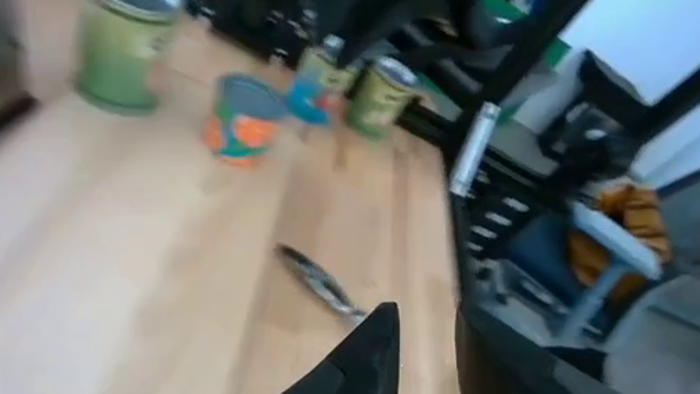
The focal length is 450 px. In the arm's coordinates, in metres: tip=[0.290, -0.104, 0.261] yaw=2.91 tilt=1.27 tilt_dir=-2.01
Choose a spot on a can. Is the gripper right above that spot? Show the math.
Can: at (127, 14)
Where the gripper would land: below the picture
Gap right in the picture ≈ -0.166 m
Gap up in the picture ≈ 0.284 m
Picture right, in the arm's axes = (cos(yaw), sin(yaw)) = (cos(2.91), sin(2.91)) = (-0.973, 0.230)
Picture up, in the arm's axes = (-sin(yaw), cos(yaw)) = (-0.230, -0.973)
Move = gap right × picture right + gap up × picture up = -0.166 × (-0.973, 0.230) + 0.284 × (-0.230, -0.973) = (0.096, -0.315) m
Goal = tip + move = (0.290, -0.104) + (0.096, -0.315) = (0.386, -0.419) m
Distance to move = √(0.096² + (-0.315)²) = 0.329 m
Lined up (within 0.02 m)? 0.329 ≥ 0.02, so no
